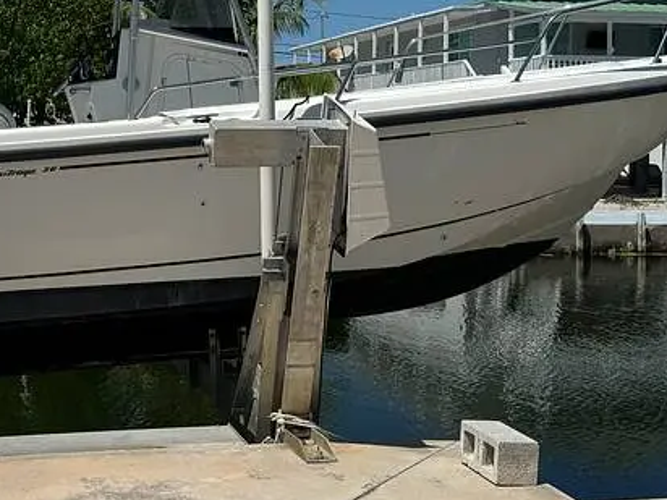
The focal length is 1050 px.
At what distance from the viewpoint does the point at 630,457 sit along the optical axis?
7.79 m

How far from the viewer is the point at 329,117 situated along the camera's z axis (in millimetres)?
5274

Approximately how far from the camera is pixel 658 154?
80.3 feet

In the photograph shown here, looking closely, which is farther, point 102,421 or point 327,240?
point 102,421

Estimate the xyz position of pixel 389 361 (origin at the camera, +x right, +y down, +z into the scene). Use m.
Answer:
(0.50, 1.02, 10.27)

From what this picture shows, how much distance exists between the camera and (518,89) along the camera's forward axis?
6.38 m

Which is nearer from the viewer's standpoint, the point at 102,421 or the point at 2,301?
the point at 2,301

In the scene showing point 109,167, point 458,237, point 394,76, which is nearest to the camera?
point 109,167

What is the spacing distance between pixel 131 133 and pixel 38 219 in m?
0.69

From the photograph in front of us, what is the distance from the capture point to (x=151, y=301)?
5.99 meters

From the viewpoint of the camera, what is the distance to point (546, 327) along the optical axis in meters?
12.5

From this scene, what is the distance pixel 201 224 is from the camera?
5893mm

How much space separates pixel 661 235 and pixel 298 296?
47.2ft

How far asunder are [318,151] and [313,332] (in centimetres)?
86

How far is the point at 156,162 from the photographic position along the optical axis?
18.5 feet

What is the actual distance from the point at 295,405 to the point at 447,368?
5.27 metres

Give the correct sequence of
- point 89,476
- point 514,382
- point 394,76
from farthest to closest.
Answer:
point 514,382
point 394,76
point 89,476

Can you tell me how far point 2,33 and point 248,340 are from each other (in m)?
15.9

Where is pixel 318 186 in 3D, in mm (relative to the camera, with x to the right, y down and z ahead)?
(-72, -288, 4801)

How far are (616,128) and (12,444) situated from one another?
4036 millimetres

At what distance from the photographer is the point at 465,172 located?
6.34 m

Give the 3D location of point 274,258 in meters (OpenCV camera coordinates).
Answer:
(-0.29, 0.04, 5.14)

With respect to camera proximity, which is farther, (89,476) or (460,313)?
(460,313)
